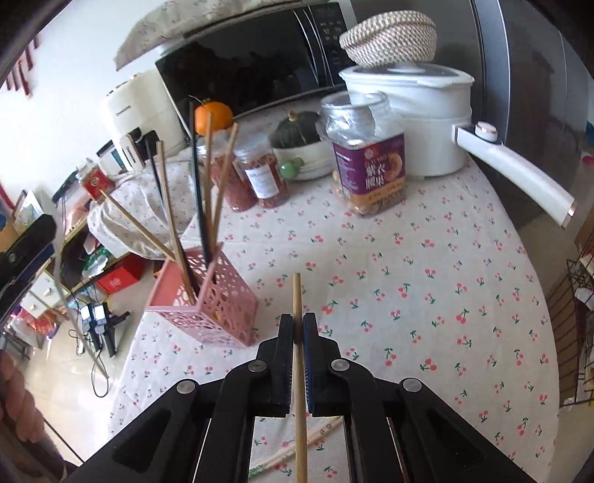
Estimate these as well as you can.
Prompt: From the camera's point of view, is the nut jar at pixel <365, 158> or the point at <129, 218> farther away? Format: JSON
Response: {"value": "nut jar at pixel <365, 158>"}

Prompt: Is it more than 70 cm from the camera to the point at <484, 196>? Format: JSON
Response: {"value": false}

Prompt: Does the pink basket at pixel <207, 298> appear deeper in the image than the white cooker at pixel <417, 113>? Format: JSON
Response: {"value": false}

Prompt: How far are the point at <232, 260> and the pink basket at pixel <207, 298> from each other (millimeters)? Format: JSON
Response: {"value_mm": 153}

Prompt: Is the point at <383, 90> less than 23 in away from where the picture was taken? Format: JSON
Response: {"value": true}

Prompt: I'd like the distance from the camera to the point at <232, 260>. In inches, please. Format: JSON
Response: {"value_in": 13.3}

